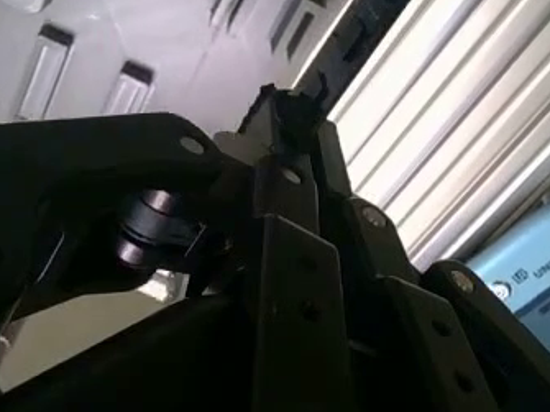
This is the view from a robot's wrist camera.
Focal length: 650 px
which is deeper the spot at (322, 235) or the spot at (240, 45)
the spot at (240, 45)
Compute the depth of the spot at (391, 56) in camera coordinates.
about 36.4 centimetres
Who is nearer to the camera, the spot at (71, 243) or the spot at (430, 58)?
the spot at (71, 243)
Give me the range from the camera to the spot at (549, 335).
about 44.3 centimetres
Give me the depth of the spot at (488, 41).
about 35.9 centimetres
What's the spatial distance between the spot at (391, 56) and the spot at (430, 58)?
about 2.3 centimetres
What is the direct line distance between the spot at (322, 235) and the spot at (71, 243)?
about 4.9 centimetres
